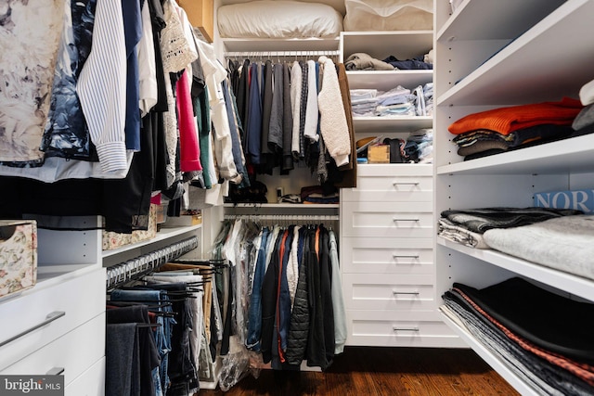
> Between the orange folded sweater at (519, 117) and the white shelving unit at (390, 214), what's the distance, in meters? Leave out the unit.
1.10
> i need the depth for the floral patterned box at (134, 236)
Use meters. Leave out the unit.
1.41
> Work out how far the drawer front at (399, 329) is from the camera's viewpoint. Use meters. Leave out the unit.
2.07
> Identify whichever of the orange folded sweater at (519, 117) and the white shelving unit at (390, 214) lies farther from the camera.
white shelving unit
